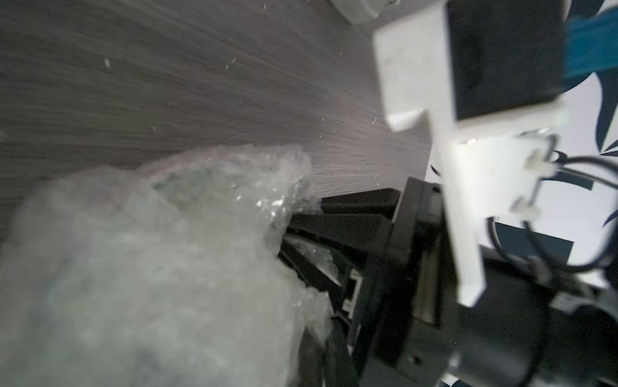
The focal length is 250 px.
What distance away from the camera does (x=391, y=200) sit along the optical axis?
12.0 centimetres

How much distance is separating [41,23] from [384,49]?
4.48 inches

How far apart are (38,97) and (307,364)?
0.12 metres

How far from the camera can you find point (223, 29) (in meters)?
0.14

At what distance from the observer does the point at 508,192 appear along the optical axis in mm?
87

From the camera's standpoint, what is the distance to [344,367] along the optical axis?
0.228 ft

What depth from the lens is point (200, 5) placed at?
0.405 feet

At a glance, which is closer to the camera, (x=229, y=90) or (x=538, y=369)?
(x=538, y=369)

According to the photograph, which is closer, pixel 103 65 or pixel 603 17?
pixel 603 17

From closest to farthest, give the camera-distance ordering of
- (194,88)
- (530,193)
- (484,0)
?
(484,0)
(530,193)
(194,88)

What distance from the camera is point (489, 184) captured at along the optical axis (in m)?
0.08

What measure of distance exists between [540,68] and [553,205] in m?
0.64

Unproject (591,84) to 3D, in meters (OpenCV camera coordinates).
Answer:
(0.536, -0.192, 0.455)

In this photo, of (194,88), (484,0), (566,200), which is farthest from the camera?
(566,200)

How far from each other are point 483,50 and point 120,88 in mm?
131

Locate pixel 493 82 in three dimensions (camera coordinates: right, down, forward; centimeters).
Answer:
(4.8, -2.7, 6.4)

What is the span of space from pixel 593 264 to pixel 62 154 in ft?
0.71

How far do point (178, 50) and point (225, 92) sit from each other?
0.094ft

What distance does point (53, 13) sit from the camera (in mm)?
88

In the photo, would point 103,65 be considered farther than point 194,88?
No

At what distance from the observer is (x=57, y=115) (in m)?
0.09

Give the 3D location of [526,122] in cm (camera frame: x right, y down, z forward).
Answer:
(5.8, -1.8, 6.4)

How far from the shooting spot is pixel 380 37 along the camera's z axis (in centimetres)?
7.5
